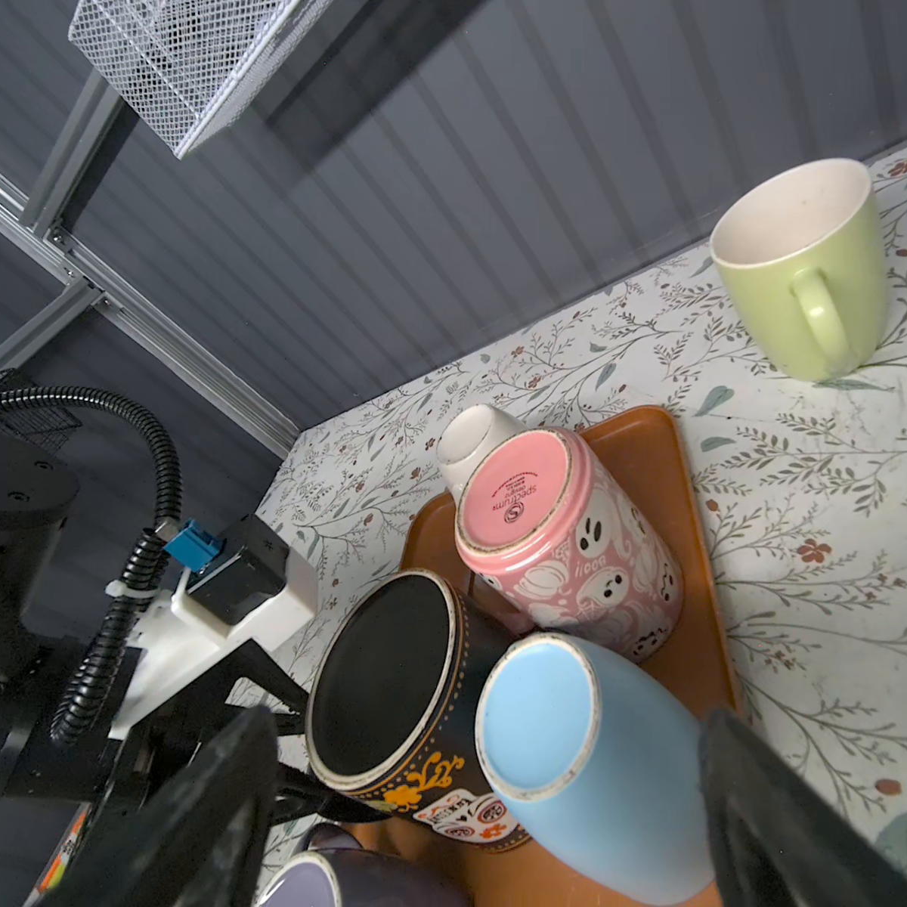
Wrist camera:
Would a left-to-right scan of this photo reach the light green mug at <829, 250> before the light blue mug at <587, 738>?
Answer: no
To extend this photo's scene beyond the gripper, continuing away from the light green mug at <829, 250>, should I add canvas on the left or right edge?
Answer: left
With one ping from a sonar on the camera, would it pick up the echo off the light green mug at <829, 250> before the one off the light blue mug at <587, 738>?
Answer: no
